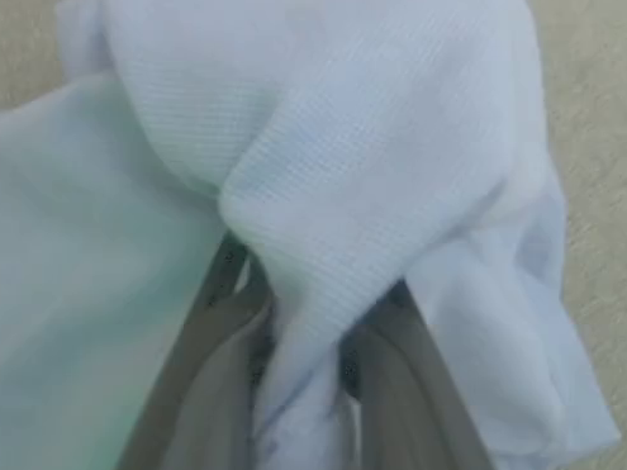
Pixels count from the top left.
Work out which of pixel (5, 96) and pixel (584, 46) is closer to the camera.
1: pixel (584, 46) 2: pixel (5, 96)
2
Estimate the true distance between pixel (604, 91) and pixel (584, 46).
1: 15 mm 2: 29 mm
2
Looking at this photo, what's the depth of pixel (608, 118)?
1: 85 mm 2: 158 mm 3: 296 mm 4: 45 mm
3
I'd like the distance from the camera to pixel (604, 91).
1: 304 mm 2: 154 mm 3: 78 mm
1
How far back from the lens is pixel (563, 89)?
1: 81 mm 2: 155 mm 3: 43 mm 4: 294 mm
4
